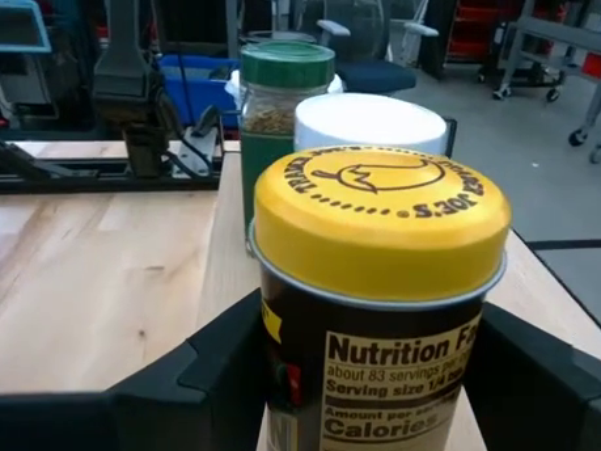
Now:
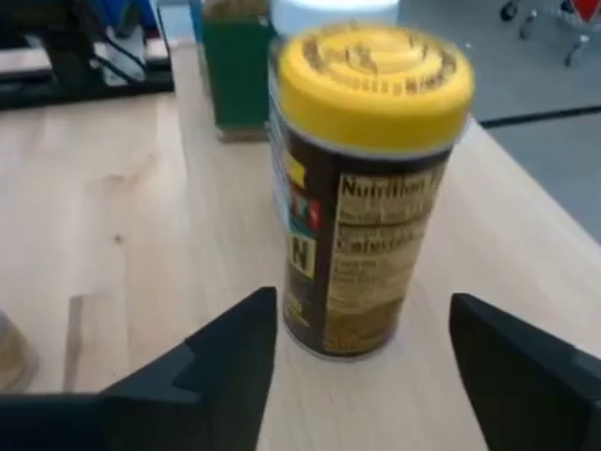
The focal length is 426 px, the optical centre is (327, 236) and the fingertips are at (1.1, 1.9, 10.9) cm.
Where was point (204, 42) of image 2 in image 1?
[241, 153]
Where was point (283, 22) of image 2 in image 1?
[302, 143]
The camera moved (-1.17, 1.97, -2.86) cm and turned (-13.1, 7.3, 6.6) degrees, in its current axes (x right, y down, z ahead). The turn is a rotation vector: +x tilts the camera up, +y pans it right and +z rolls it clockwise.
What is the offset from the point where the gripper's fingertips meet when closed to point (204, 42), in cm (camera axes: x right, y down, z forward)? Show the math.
Match in image 1: (241, 153)
Lens distortion: small
Without the rotation = (241, 153) rotated by (13.1, -7.3, -6.6) degrees = (158, 55)
Disparity in x = 158 - 204 = -46 px
Pixels from centre = 158 - 327 = -169 px
Depth = (focal length * move right - pixels from centre * move ahead) / disparity = (426 * (-1.17) - (-169) * (-2.86)) / (-46) = (-498.42 - 483.34) / (-46) = -981.76 / (-46) = 21.3 cm
Right of the camera = (x - centre x) * depth / focal length = (204 - 327) * 21.3 / 426 = -6.2 cm
Down from the camera = (y - centre y) * depth / focal length = (42 - 236) * 21.3 / 426 = -9.7 cm
Offset = (right, down, depth) - fingertips = (-6.2, -9.7, 21.3) - (1.1, 1.9, 10.9) = (-7.3, -11.6, 10.4) cm
Between the fingers? no
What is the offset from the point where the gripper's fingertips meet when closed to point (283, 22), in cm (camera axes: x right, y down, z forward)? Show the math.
Match in image 1: (302, 143)
Lens distortion: small
Without the rotation = (302, 143) rotated by (13.1, -7.3, -6.6) degrees = (225, 38)
Disparity in x = 225 - 283 = -58 px
Pixels from centre = 225 - 327 = -102 px
Depth = (focal length * move right - pixels from centre * move ahead) / disparity = (426 * (-1.17) - (-102) * (-2.86)) / (-58) = (-498.42 - 291.72) / (-58) = -790.14 / (-58) = 13.6 cm
Right of the camera = (x - centre x) * depth / focal length = (283 - 327) * 13.6 / 426 = -1.4 cm
Down from the camera = (y - centre y) * depth / focal length = (22 - 236) * 13.6 / 426 = -6.8 cm
Offset = (right, down, depth) - fingertips = (-1.4, -6.8, 13.6) - (1.1, 1.9, 10.9) = (-2.5, -8.7, 2.7) cm
Between the fingers? no
